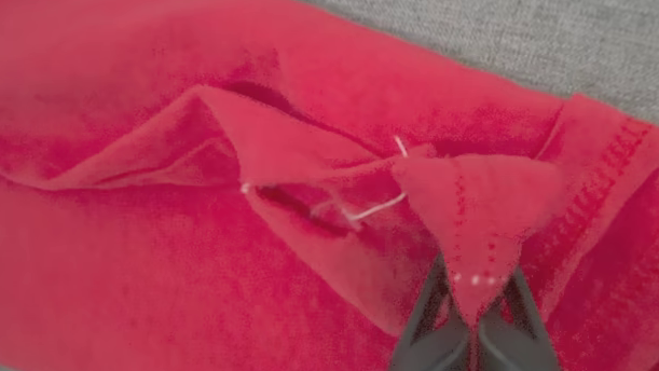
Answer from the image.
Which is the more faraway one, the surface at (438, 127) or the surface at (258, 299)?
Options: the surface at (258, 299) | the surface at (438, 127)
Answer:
the surface at (258, 299)
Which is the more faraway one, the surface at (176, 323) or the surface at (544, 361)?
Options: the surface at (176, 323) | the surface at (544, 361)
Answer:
the surface at (176, 323)
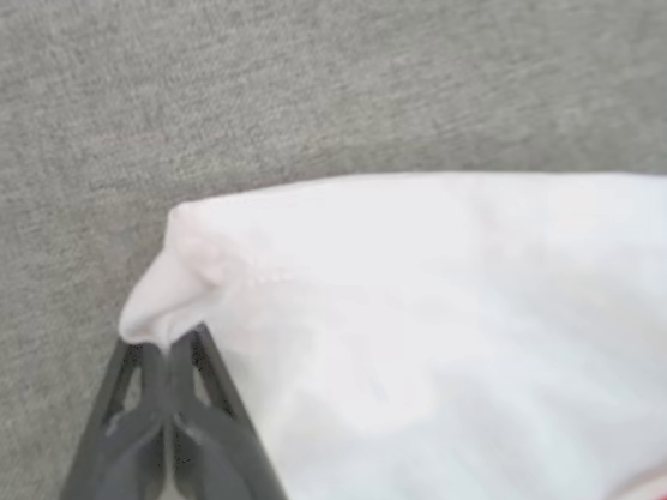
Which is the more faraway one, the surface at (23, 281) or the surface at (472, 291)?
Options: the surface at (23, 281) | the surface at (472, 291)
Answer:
the surface at (472, 291)
